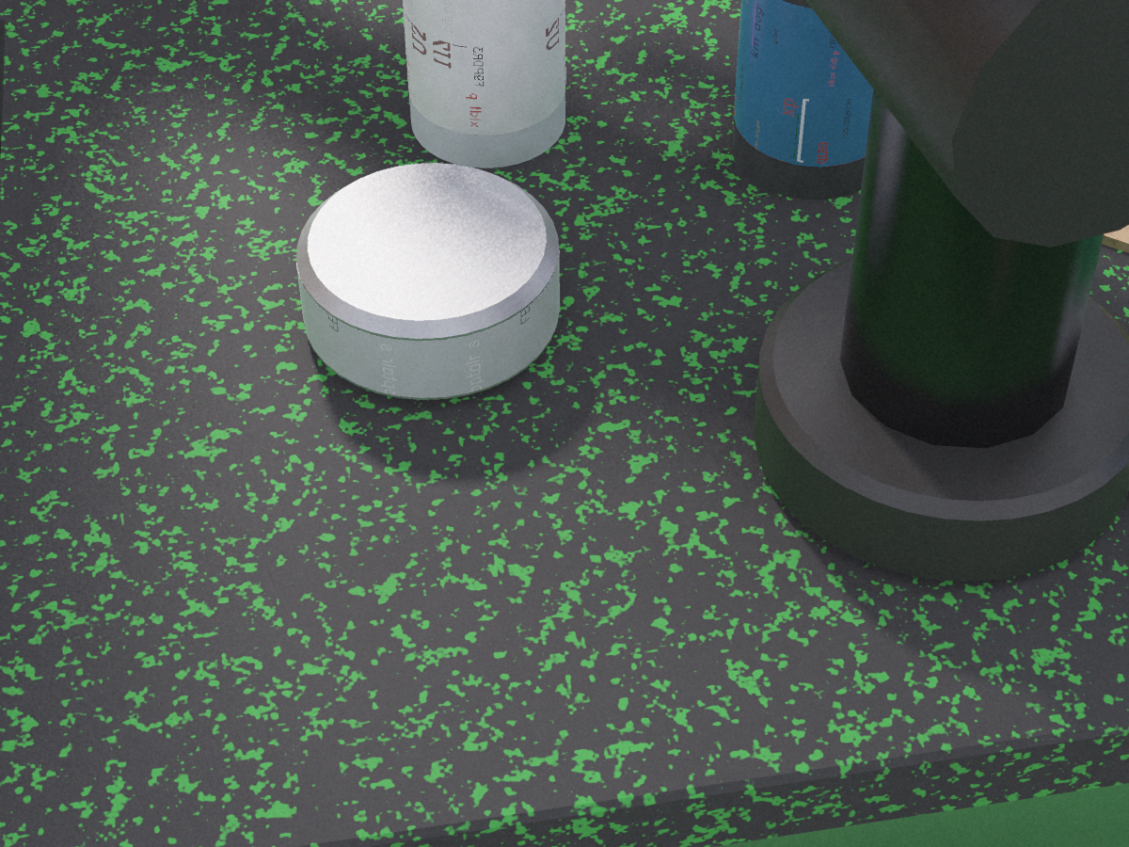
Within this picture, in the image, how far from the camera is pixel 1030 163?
524mm

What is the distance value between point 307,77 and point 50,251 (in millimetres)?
127

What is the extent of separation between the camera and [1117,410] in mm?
635

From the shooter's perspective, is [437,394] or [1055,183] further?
[437,394]

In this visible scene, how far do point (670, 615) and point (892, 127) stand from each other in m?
0.158

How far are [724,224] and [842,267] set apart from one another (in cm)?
7.8

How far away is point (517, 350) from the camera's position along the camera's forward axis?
0.683 m

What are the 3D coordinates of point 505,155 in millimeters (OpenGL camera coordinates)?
(-21, 96, -766)

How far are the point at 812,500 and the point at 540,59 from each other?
203mm

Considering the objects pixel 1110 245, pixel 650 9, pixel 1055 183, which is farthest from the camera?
pixel 650 9

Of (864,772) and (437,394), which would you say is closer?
(864,772)

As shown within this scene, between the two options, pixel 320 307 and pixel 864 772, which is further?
pixel 320 307

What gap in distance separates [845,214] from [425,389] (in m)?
0.172

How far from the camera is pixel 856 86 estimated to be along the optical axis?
0.723m

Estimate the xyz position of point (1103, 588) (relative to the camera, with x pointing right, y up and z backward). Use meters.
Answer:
(0.159, -0.049, -0.632)

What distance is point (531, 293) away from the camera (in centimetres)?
67.5

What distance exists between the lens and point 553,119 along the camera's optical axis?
0.771 meters

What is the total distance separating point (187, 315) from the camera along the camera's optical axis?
28.19 inches

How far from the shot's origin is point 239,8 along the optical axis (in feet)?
2.750

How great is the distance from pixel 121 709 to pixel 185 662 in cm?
2.3

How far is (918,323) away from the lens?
1.959 ft

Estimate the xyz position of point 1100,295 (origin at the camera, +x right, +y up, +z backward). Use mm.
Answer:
(181, 43, -721)

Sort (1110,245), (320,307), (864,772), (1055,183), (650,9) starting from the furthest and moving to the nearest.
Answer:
1. (650,9)
2. (1110,245)
3. (320,307)
4. (864,772)
5. (1055,183)
